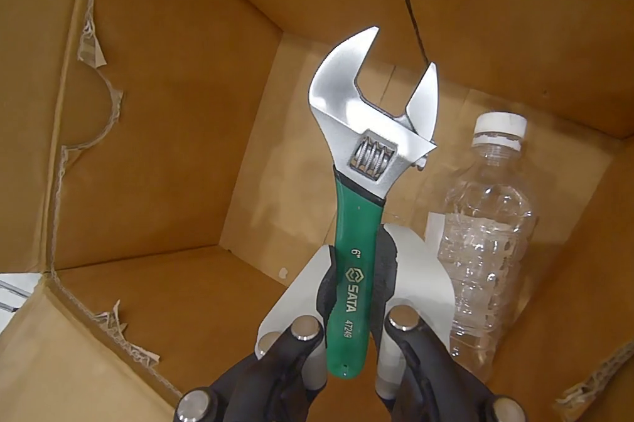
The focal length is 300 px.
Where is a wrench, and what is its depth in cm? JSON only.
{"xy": [373, 145], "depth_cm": 10.2}
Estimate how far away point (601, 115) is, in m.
0.171
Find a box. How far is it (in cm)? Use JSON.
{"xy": [150, 159], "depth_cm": 22.8}
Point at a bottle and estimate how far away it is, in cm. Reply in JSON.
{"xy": [491, 217], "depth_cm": 17.9}
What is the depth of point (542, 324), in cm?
18.6
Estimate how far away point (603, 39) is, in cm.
11.1
